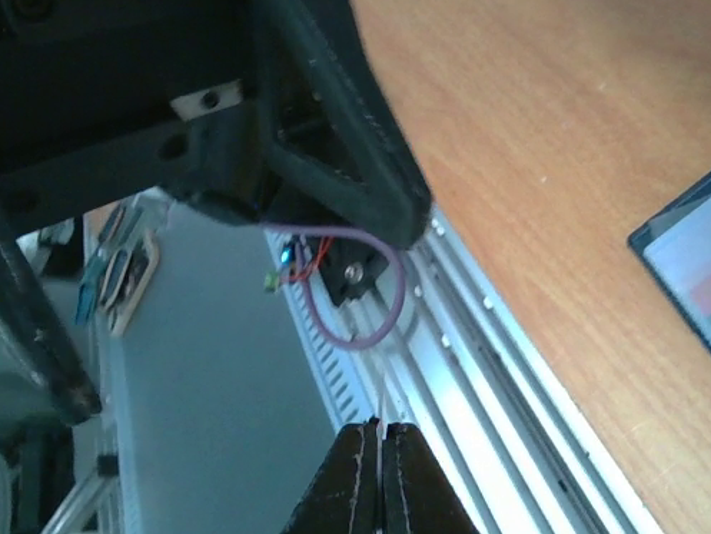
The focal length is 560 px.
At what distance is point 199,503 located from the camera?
1.818 ft

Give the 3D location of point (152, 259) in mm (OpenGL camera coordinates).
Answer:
(-268, 10, -753)

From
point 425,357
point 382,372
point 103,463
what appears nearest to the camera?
point 425,357

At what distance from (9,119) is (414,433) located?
117 millimetres

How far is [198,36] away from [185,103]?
19 mm

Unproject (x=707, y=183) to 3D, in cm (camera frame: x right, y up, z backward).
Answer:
(16.5, 3.9, -25.4)

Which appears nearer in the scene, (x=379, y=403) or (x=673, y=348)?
(x=673, y=348)

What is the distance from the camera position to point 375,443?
85mm

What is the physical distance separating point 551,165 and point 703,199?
0.09 m

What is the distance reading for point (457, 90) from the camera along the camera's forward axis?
400 mm

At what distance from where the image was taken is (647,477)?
256 mm

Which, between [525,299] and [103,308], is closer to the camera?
[525,299]

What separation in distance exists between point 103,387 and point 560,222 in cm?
71.6

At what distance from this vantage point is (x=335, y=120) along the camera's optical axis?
0.403ft

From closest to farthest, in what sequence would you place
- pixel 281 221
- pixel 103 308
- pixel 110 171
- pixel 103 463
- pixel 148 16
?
pixel 148 16, pixel 110 171, pixel 281 221, pixel 103 463, pixel 103 308

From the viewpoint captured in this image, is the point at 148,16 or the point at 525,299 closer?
the point at 148,16

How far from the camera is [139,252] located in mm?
791

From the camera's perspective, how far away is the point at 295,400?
47.0cm

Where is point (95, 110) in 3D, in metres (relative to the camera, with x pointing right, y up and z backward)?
(-0.066, 0.039, -0.143)

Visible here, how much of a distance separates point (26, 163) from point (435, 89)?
33.3 centimetres

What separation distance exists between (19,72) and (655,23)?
30.3cm

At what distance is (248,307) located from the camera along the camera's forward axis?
55.8 centimetres

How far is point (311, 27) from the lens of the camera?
0.12 metres
